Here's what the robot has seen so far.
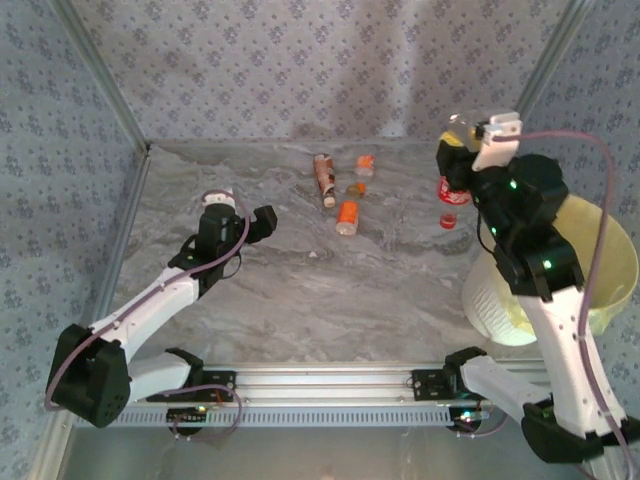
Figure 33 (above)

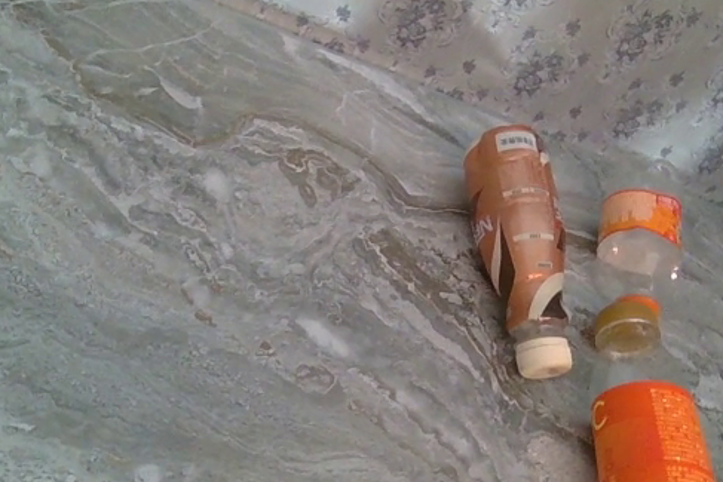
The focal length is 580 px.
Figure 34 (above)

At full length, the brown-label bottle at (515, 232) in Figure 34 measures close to 16.7 centimeters.
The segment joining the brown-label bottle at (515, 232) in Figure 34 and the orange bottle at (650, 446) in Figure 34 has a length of 14.6 centimeters.
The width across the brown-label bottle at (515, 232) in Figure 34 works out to 5.2 centimeters.
